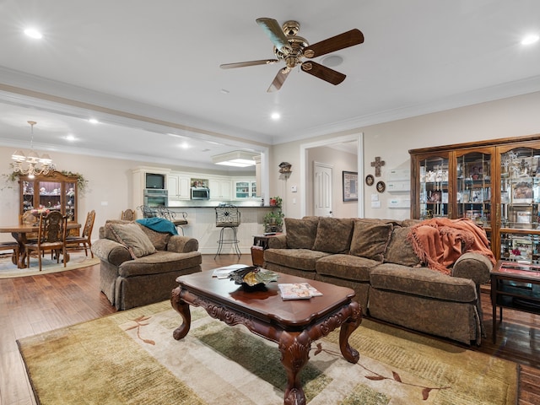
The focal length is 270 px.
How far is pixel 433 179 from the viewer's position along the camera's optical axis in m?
3.90

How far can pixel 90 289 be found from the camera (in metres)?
3.53

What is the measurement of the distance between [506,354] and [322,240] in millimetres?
1967

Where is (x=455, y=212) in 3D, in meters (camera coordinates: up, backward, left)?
(-0.13, -3.67, -2.52)

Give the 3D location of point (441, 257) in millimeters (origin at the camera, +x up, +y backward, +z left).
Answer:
(-540, -2635, -1677)

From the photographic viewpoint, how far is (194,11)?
216 centimetres

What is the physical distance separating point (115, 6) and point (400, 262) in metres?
3.42

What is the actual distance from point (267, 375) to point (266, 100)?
11.5ft

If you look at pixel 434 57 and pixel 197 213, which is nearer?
pixel 434 57

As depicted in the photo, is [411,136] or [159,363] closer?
[159,363]

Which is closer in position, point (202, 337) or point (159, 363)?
point (159, 363)

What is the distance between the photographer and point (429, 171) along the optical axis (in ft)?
12.9

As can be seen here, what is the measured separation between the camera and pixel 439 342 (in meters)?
2.16

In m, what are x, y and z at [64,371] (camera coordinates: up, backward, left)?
(-1.11, -1.78, 1.35)

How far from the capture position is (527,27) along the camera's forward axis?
7.75 feet

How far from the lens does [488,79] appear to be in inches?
133

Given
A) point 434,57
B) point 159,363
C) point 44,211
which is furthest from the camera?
point 44,211

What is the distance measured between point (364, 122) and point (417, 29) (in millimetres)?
2520

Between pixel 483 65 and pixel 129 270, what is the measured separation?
14.6ft

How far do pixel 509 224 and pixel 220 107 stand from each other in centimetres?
427

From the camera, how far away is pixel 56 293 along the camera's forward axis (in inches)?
134

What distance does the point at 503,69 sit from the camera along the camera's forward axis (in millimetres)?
3113

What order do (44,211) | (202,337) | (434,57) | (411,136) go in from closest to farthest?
(202,337) < (434,57) < (411,136) < (44,211)
